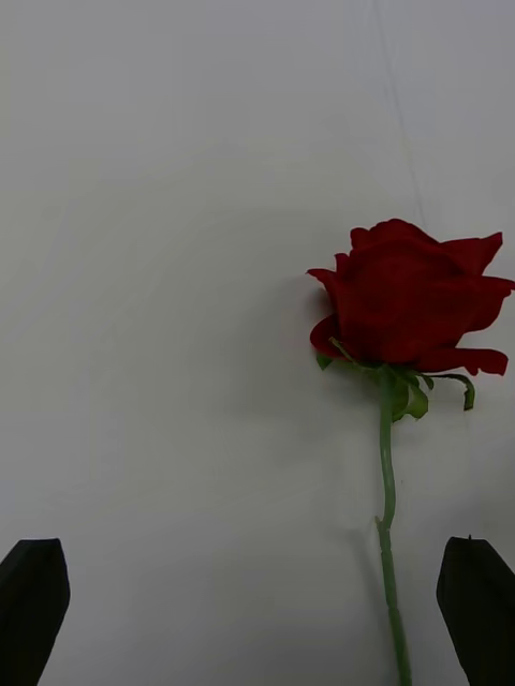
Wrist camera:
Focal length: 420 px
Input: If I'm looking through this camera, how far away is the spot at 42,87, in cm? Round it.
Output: 22 centimetres
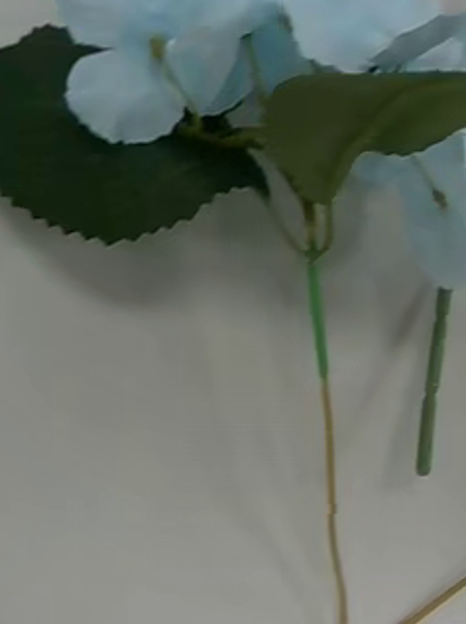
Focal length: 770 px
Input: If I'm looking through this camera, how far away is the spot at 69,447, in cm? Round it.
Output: 28 centimetres
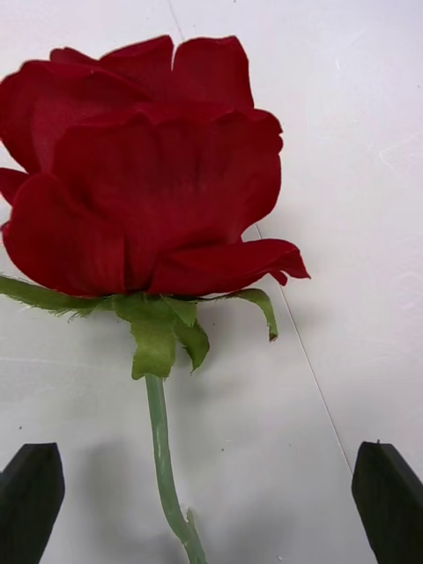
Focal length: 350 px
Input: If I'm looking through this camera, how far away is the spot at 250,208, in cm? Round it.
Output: 10 centimetres
